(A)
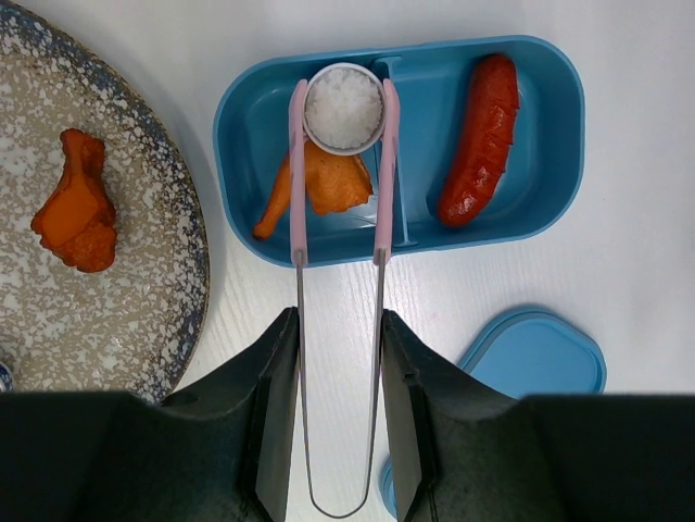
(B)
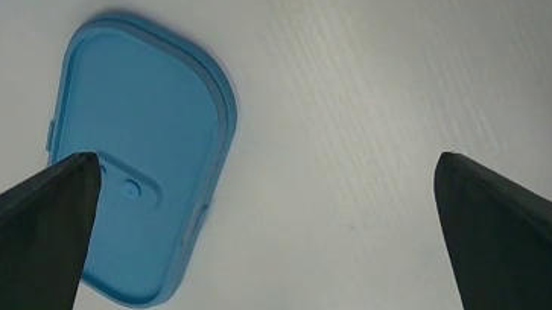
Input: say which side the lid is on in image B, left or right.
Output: Left.
